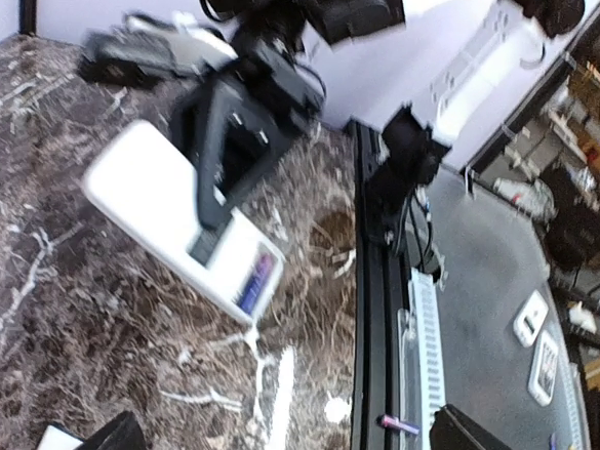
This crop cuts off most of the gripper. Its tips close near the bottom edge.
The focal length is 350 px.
Does the white slotted strip @ (425, 295) appear on the right-hand side relative to the gripper? Reply YES or NO.
=> YES
depth of the white slotted strip @ (425, 295)
=> 43.8 centimetres
